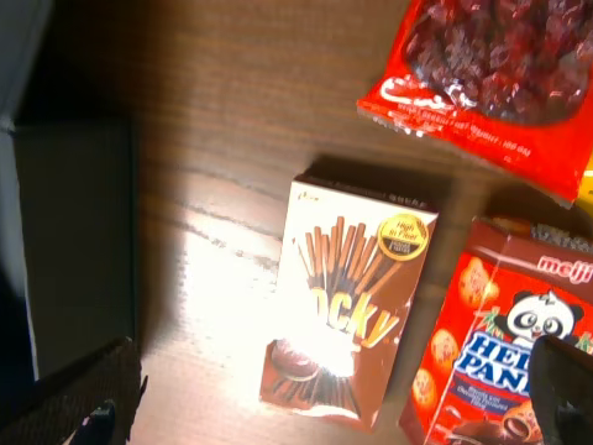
> As seen in the photo, which lies farther from the camera: the spot at pixel [360, 333] or the spot at pixel [529, 108]? Answer in a sentence.
Depth comparison of the spot at pixel [360, 333] and the spot at pixel [529, 108]: the farther is the spot at pixel [360, 333].
> From the camera, how far is the spot at pixel [67, 48]? Answer in a sentence.
The distance between the lens and the spot at pixel [67, 48] is 242 mm.
> Need to know the nearer one: the spot at pixel [143, 216] or the spot at pixel [491, 346]. Answer in a sentence.
Between the spot at pixel [143, 216] and the spot at pixel [491, 346], the lens is nearest to the spot at pixel [491, 346].
> distance the spot at pixel [360, 333] and the spot at pixel [529, 108]
Answer in a sentence.
The distance separating the spot at pixel [360, 333] and the spot at pixel [529, 108] is roughly 142 mm.
> is the spot at pixel [570, 270] closer than 400 mm to the camera
yes
> depth from camera for the spot at pixel [372, 58]
Answer in a sentence.
From where the picture was taken, the spot at pixel [372, 58] is about 203 mm away.
> Let me check the distance from the spot at pixel [491, 346] to the spot at pixel [570, 270]. Answer in a sentence.
The spot at pixel [491, 346] and the spot at pixel [570, 270] are 53 mm apart.
